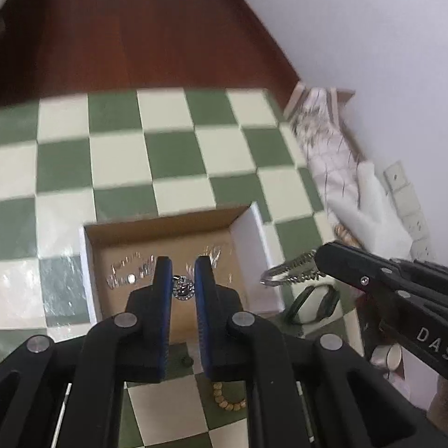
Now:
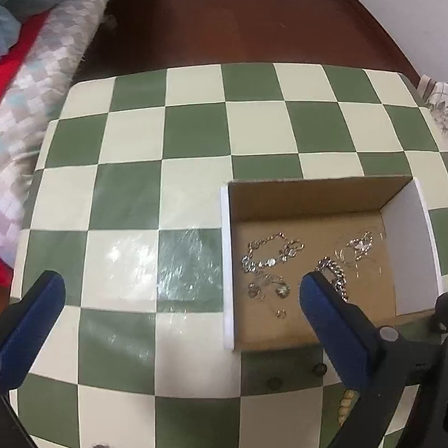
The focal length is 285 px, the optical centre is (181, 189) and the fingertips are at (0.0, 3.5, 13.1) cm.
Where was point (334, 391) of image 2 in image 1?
[202, 378]
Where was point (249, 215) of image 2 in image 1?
[112, 240]
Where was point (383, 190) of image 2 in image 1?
[223, 216]
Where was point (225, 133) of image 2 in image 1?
[88, 167]
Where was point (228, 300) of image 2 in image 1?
[92, 315]
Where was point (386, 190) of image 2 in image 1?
[226, 216]
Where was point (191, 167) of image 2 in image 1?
[60, 201]
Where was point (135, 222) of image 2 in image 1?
[20, 252]
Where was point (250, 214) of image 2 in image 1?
[113, 240]
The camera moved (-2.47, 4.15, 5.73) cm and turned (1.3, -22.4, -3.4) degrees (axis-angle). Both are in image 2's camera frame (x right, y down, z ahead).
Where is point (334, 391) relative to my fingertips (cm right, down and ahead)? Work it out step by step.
Same point in image 1: (202, 378)
Lens distortion: too large to triangulate
Depth by eye ≈ 18.5 cm
Right of the camera ≈ 14.2 cm
Down from the camera ≈ 18.6 cm
Offset = (right, down, depth) − fingertips = (14.2, 18.6, 18.5) − (0.0, 3.5, 13.1) = (14.2, 15.1, 5.4) cm
Between the fingers? no
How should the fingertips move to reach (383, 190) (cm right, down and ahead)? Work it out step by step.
Same point in image 1: (223, 216)
Lens distortion: noticeable, but triangulation still works here
Corrected for the turn = (223, 216) rotated by (-1.3, 22.4, 3.4) degrees = (349, 234)
Shift in y = 234 − 190 = 44 px
Pixels from centre = 234 − 189 = 45 px
Depth = (focal length × move down − pixels from centre × move ahead) ÷ shift = (285 × 4.15 − 45 × 5.73) ÷ 44 = (1182.75 − 257.85) ÷ 44 = 924.9 ÷ 44 = 21.0 cm
Right of the camera ≈ 18.2 cm
Down from the camera ≈ 0.1 cm
Offset = (right, down, depth) − fingertips = (18.2, 0.1, 21.0) − (0.0, 3.5, 13.1) = (18.2, -3.4, 7.9) cm
Between the fingers? no
